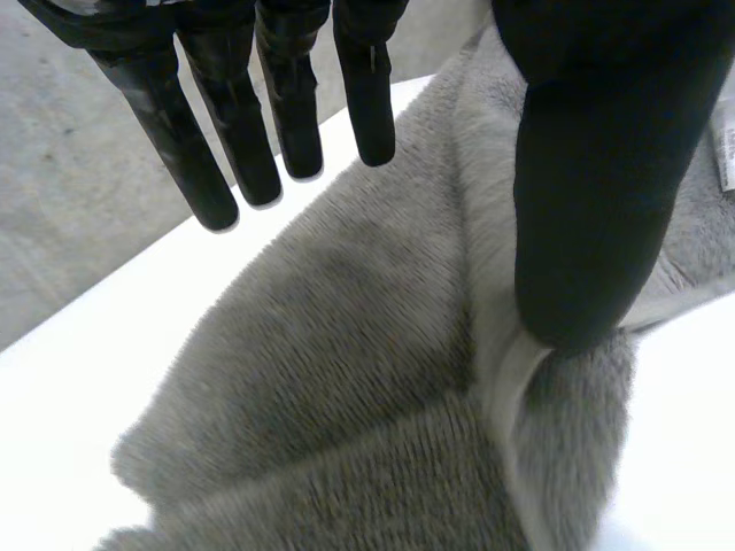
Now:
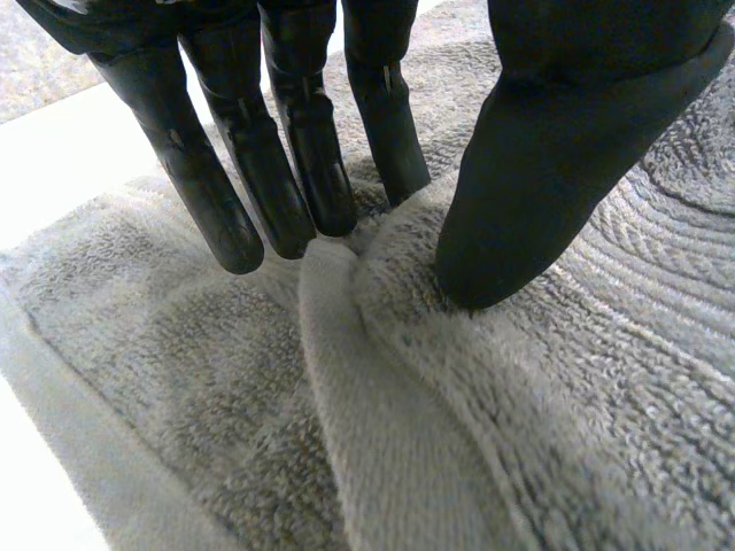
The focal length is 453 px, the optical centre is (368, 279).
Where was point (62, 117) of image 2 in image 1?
out of view
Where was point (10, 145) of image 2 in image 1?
out of view
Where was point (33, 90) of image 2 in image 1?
out of view
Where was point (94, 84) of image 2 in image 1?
out of view
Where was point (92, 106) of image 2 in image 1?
out of view
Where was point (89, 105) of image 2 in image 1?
out of view
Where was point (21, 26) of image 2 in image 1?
out of view
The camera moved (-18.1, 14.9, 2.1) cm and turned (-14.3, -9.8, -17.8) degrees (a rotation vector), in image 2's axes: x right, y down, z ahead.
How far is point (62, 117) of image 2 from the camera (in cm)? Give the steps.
Same point in image 1: out of view, so can't triangulate
Depth ~ 46.1 cm
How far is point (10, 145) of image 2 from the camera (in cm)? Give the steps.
Same point in image 1: out of view, so can't triangulate
Depth ~ 43.9 cm
